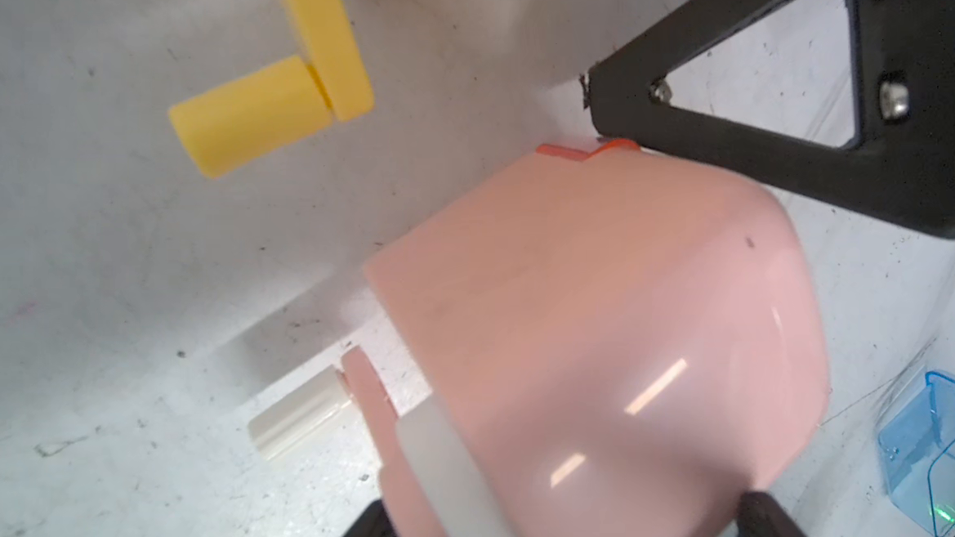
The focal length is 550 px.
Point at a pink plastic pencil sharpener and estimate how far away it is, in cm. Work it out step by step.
Location: (593, 360)
Edges: (390, 518), (801, 246)
Size in the image = √((801 - 390)² + (518 - 246)²) = 493 px
Real size ≈ 7.2 cm
Depth = focal length × real size / size in the image = 550 × 7.2 / 493 = 8.0 cm
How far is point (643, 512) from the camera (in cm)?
7.8
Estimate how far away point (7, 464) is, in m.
0.10
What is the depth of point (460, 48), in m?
0.13
